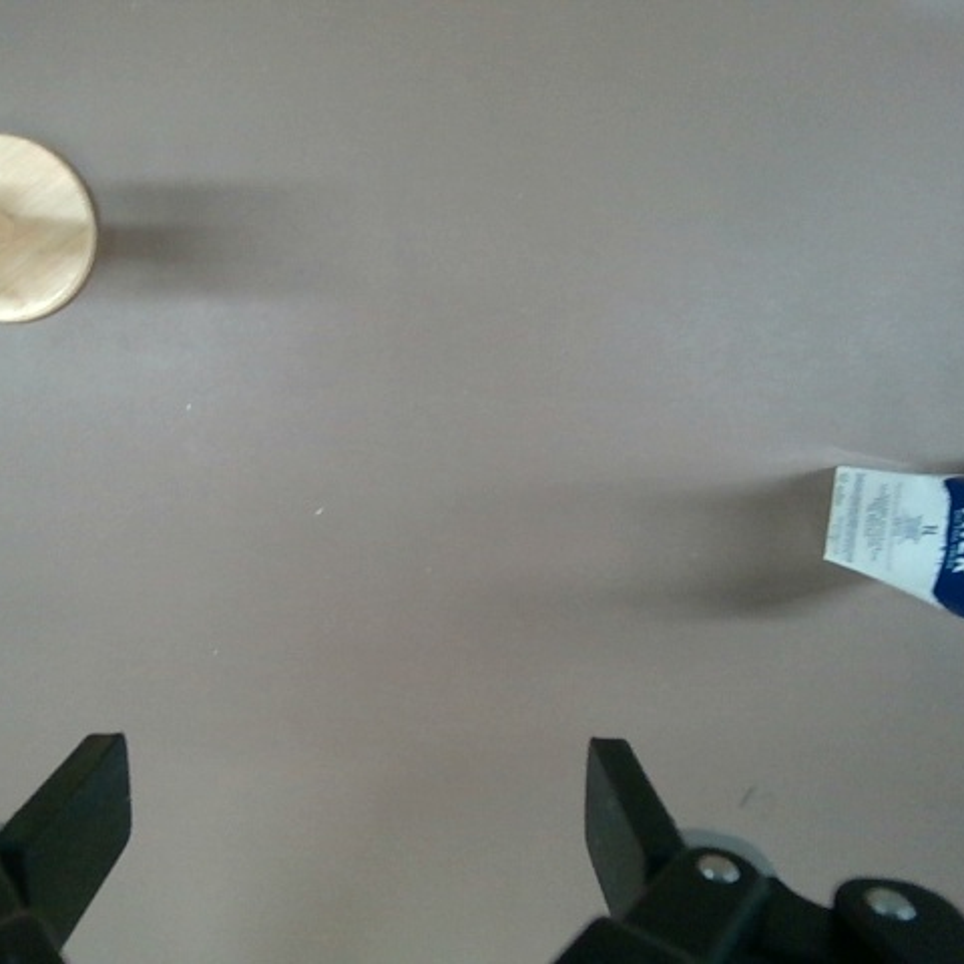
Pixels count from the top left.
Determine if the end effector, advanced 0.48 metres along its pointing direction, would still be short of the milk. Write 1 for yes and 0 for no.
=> 0
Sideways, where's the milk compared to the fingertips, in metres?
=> 0.334 metres to the right.
